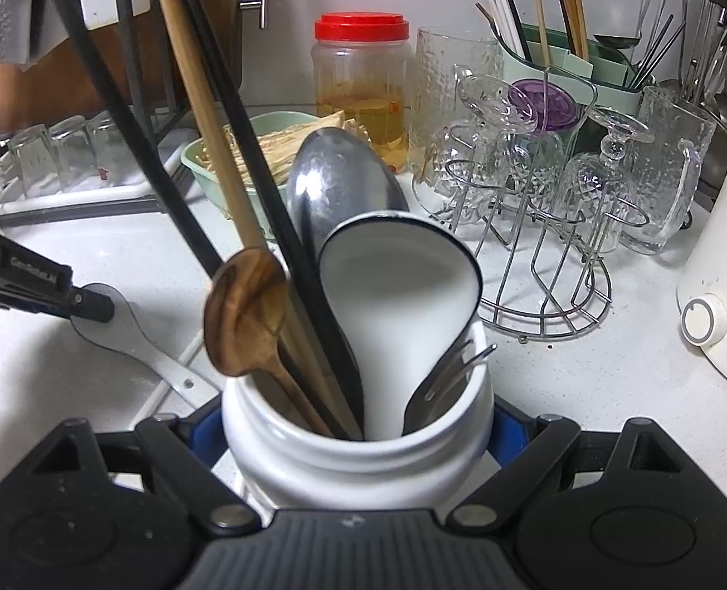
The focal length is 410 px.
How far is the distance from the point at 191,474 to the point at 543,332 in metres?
0.26

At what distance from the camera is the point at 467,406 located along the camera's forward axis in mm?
92

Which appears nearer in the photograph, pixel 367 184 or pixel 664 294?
pixel 367 184

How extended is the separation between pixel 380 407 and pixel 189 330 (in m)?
0.20

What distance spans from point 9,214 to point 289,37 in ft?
1.28

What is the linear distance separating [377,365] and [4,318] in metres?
0.35

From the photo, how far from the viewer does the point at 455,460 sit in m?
0.09

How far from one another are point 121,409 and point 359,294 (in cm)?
19.7

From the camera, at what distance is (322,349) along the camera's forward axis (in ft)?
0.32

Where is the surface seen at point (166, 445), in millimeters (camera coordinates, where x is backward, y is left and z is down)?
(-73, 40, 30)

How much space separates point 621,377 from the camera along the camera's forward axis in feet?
0.80

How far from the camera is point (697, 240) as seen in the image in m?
0.38

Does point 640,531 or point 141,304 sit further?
point 141,304

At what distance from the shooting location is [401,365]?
0.346ft

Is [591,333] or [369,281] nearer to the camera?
[369,281]

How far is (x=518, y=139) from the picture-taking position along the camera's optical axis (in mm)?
265

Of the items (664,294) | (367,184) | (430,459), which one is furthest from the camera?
(664,294)

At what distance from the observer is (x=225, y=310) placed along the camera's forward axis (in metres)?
0.08

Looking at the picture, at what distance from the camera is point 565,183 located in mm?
288

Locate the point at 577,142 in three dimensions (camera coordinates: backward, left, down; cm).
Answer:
(-27.0, -16.4, -11.7)

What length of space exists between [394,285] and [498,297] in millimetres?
200

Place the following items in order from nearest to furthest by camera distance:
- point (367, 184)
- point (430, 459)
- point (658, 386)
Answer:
point (430, 459) < point (367, 184) < point (658, 386)

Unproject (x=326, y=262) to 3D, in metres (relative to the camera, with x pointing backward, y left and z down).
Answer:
(-0.100, 0.009, -0.008)
